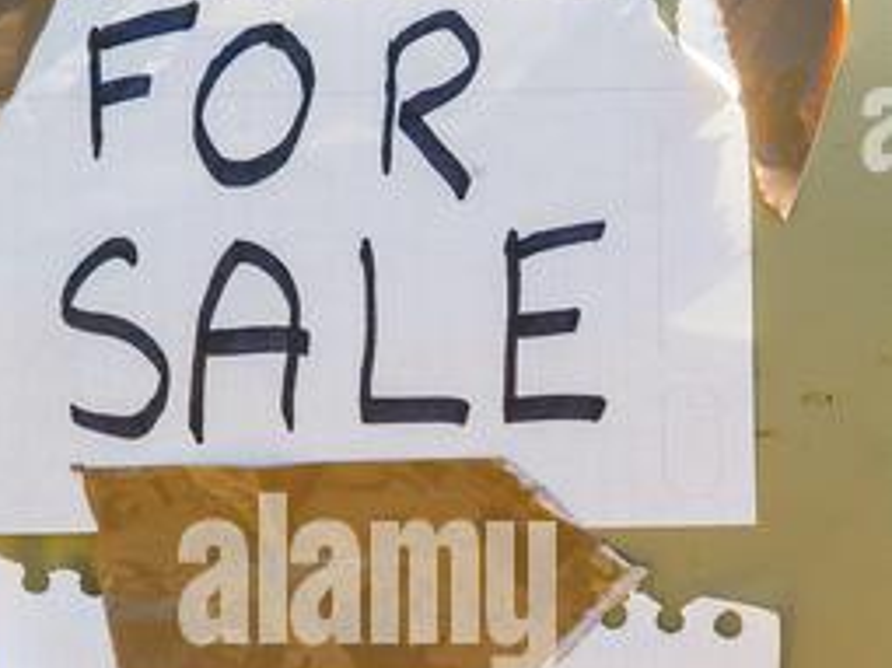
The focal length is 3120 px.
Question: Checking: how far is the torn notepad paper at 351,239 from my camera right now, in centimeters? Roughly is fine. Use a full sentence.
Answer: The torn notepad paper at 351,239 is at a depth of 57 cm.

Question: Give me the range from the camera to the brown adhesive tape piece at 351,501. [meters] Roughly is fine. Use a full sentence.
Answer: The estimated depth of the brown adhesive tape piece at 351,501 from the camera is 0.57 m.

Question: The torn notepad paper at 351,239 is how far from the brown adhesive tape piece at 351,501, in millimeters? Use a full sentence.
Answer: The straight-line distance between the brown adhesive tape piece at 351,501 and the torn notepad paper at 351,239 is 48 mm.

